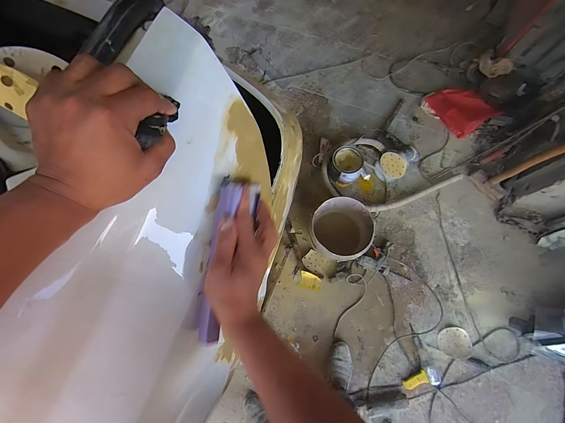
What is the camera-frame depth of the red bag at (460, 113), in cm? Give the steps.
Opposite edges: (420, 104), (499, 113)
Real size across the view: about 43.7 cm
Apparent size = sqrt((499 - 420)^2 + (113 - 104)^2) = 80 px
Focal length: about 270 px
Distance = focal length * real size / apparent size = 270 * 43.7 / 80 = 147.5 cm
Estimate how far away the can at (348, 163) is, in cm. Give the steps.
Opposite edges: (346, 146), (346, 185)
Real size across the view: about 19.8 cm
Apparent size = 185 - 146 = 39 px
Distance = focal length * real size / apparent size = 270 * 19.8 / 39 = 137.1 cm
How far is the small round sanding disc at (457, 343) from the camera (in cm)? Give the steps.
Opposite edges: (437, 343), (471, 343)
Real size across the view: about 15.5 cm
Apparent size = 471 - 437 = 34 px
Distance = focal length * real size / apparent size = 270 * 15.5 / 34 = 123.1 cm
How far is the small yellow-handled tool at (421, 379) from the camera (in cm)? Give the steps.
Opposite edges: (401, 383), (440, 378)
Real size across the view: about 16.7 cm
Apparent size = sqrt((440 - 401)^2 + (383 - 378)^2) = 39 px
Distance = focal length * real size / apparent size = 270 * 16.7 / 39 = 115.6 cm
